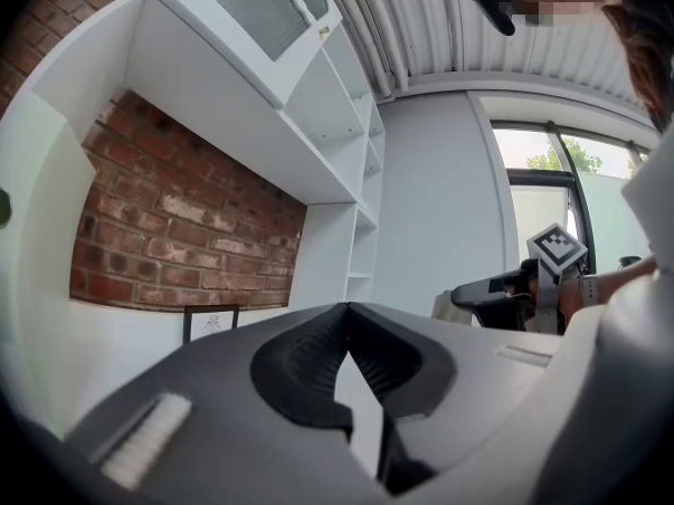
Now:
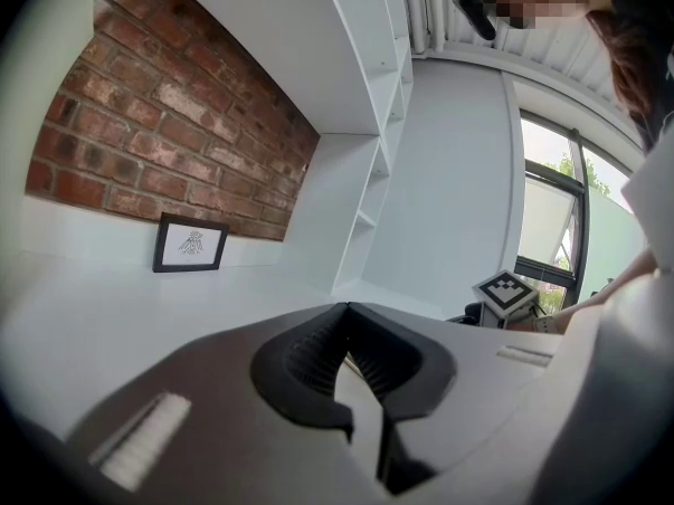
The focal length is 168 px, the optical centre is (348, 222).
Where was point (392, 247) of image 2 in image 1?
[395, 288]
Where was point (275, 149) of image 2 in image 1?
[269, 227]
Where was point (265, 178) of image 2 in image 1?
[264, 253]
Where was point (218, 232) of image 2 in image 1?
[231, 312]
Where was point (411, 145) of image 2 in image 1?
[395, 187]
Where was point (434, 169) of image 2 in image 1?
[420, 205]
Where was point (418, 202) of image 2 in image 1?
[411, 241]
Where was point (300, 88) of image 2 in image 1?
[279, 177]
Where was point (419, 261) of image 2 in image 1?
[423, 298]
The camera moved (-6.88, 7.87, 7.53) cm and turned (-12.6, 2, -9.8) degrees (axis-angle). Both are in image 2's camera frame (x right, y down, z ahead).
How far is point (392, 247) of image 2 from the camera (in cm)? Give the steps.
Match in image 1: (395, 288)
Lens distortion: small
Corrected for the turn = (395, 288) rotated by (12.6, -2, 9.8) degrees = (378, 254)
Shift in x = 378 - 392 = -14 px
Pixels from centre = 378 - 348 = 30 px
Depth = (focal length * move right - pixels from centre * move ahead) / shift = (168 * (-6.88) - 30 * 7.53) / (-14) = (-1155.84 - 225.9) / (-14) = -1381.74 / (-14) = 98.7 cm
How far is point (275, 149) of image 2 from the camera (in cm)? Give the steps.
Match in image 1: (269, 227)
Lens distortion: too large to triangulate
Depth by eye ≈ 51.6 cm
